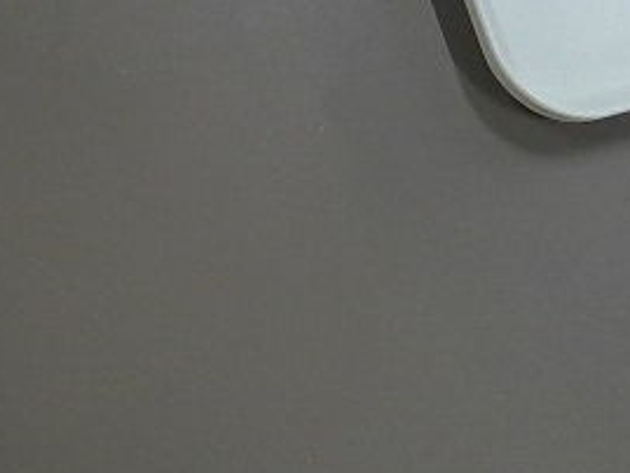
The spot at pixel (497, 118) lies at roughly 39.9 centimetres from the camera.
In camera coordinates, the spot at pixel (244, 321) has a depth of 35.1 centimetres.
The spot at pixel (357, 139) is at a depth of 37.8 centimetres.
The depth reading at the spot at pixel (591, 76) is 41.2 centimetres.
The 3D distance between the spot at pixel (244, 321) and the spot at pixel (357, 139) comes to 7.7 centimetres.
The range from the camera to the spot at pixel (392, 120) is 38.5 centimetres.
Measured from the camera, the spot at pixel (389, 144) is 38.2 centimetres away.
